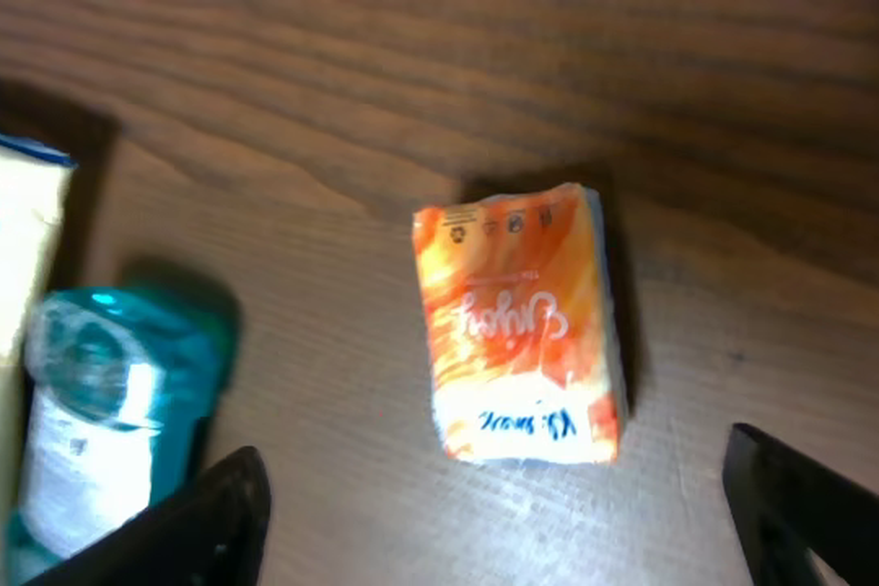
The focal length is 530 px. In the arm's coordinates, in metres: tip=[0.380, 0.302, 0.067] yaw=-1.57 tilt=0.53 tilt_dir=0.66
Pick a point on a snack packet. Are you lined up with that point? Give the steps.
Snack packet: pixel (528, 380)
Going straight down, the gripper lands at: (541, 423)
Error right in the picture ≈ -0.003 m
Error up in the picture ≈ 0.012 m
Picture right, in the arm's axes = (cos(yaw), sin(yaw)) = (cos(-1.57), sin(-1.57)) = (0.001, -1.000)
Picture up, in the arm's axes = (-sin(yaw), cos(yaw)) = (1.000, 0.001)
Move = error right · picture right + error up · picture up = -0.003 · (0.001, -1.000) + 0.012 · (1.000, 0.001) = (0.012, 0.003) m
New position = tip + move = (0.380, 0.302) + (0.012, 0.003) = (0.392, 0.305) m
Distance to move = √(0.012² + 0.003²) = 0.012 m
Lined up (within 0.02 m)? 0.012 < 0.02, so yes
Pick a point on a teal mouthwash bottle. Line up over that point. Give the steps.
Teal mouthwash bottle: pixel (126, 350)
Going straight down, the gripper lands at: (541, 423)
Error right in the picture ≈ -0.147 m
Error up in the picture ≈ 0.012 m
Picture right, in the arm's axes = (cos(yaw), sin(yaw)) = (cos(-1.57), sin(-1.57)) = (0.001, -1.000)
Picture up, in the arm's axes = (-sin(yaw), cos(yaw)) = (1.000, 0.001)
Move = error right · picture right + error up · picture up = -0.147 · (0.001, -1.000) + 0.012 · (1.000, 0.001) = (0.012, 0.147) m
New position = tip + move = (0.380, 0.302) + (0.012, 0.147) = (0.392, 0.449) m
Distance to move = √(0.012² + 0.147²) = 0.147 m
Lined up to begin with (within 0.02 m)? 0.147 ≥ 0.02, so no
